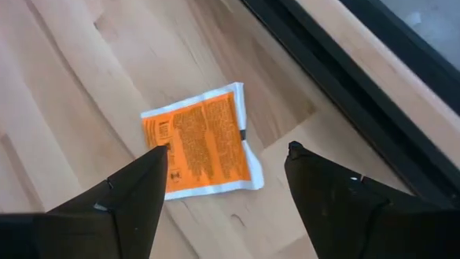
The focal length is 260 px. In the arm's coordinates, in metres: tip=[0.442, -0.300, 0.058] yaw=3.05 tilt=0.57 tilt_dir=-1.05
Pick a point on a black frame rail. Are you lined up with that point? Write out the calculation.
Black frame rail: pixel (425, 169)
Going straight down, the gripper lands at: (253, 155)
Error right in the image ~ 0.087 m
Error up in the image ~ -0.006 m
Image right, in the arm's axes = (cos(yaw), sin(yaw)) = (cos(3.05), sin(3.05)) = (-0.996, 0.091)
Image up, in the arm's axes = (-sin(yaw), cos(yaw)) = (-0.091, -0.996)
Move = error right * image right + error up * image up = 0.087 * (-0.996, 0.091) + (-0.006) * (-0.091, -0.996) = (-0.086, 0.014) m
Target = tip + move = (0.442, -0.300) + (-0.086, 0.014) = (0.356, -0.286) m
Distance to move = sqrt((-0.086)**2 + 0.014**2) = 0.087 m
Lined up (within 0.02 m)? 0.087 >= 0.02, so no
